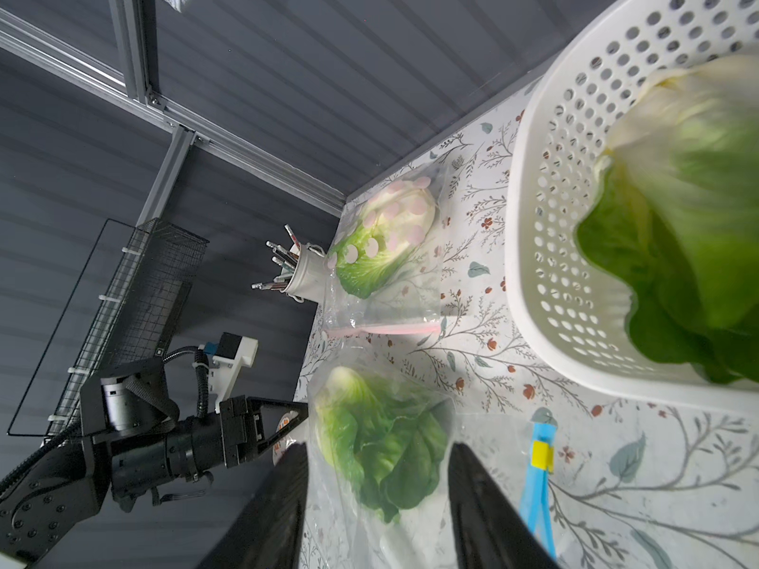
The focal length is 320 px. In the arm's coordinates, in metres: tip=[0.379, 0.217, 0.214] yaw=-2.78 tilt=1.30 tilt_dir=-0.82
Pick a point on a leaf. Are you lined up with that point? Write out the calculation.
Leaf: pixel (627, 457)
Where the gripper would land if lowered vertically: (653, 502)
Error right in the picture ≈ -0.004 m
Error up in the picture ≈ 0.023 m
Picture right, in the arm's axes = (cos(yaw), sin(yaw)) = (cos(-2.78), sin(-2.78)) = (-0.935, -0.354)
Picture up, in the arm's axes = (-sin(yaw), cos(yaw)) = (0.354, -0.935)
Move = error right × picture right + error up × picture up = -0.004 × (-0.935, -0.354) + 0.023 × (0.354, -0.935) = (0.012, -0.020) m
Target = tip + move = (0.379, 0.217) + (0.012, -0.020) = (0.391, 0.197) m
Length of the move = √(0.012² + (-0.020)²) = 0.023 m
Lined up (within 0.02 m)? 0.023 ≥ 0.02, so no
